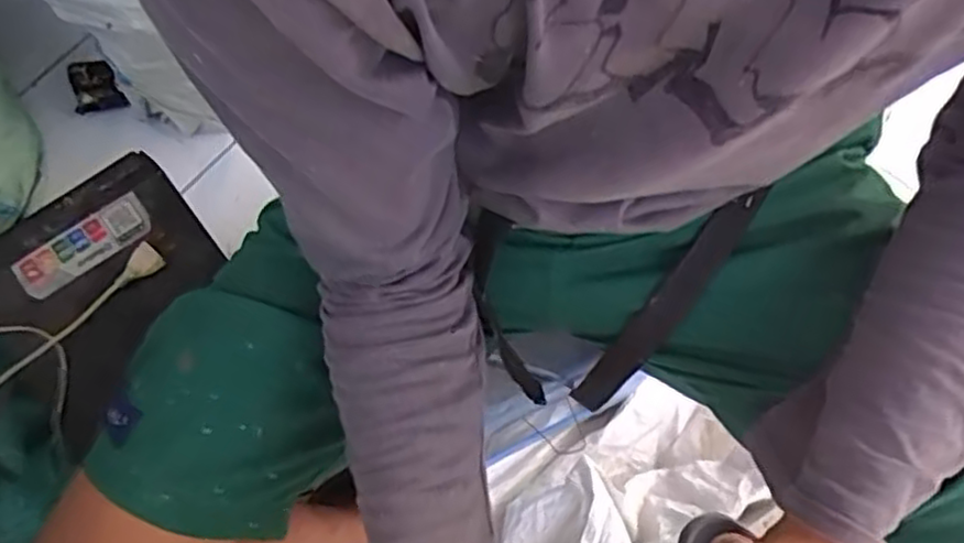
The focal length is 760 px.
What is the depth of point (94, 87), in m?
1.195
